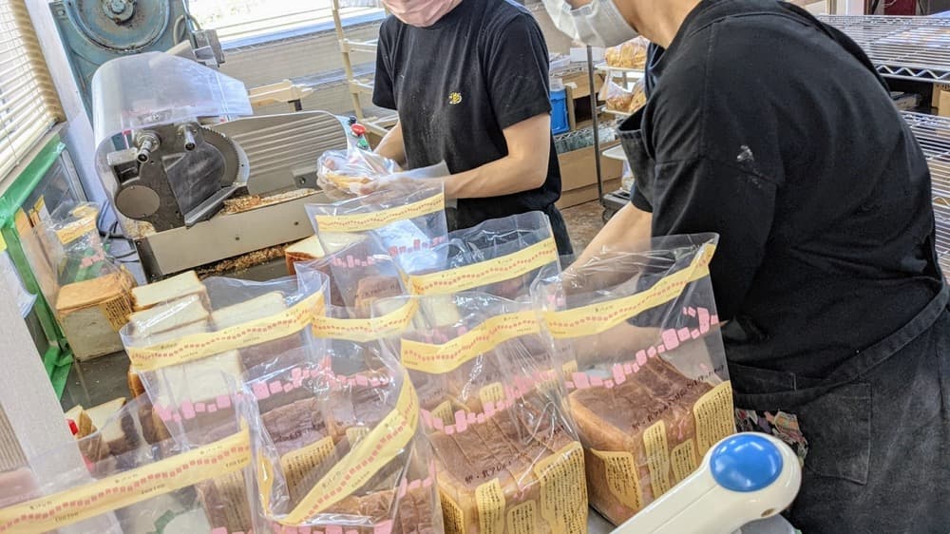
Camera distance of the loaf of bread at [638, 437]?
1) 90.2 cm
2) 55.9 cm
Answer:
1) 90.2 cm
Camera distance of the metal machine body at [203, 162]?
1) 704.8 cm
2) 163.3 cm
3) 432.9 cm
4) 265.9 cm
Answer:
2) 163.3 cm
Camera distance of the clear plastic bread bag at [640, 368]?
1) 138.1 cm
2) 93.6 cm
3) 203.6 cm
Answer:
2) 93.6 cm
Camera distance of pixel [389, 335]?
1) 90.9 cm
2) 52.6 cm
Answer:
1) 90.9 cm
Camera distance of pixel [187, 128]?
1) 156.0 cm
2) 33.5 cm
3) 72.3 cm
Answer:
1) 156.0 cm
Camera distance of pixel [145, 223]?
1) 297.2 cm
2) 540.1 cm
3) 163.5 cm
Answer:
3) 163.5 cm
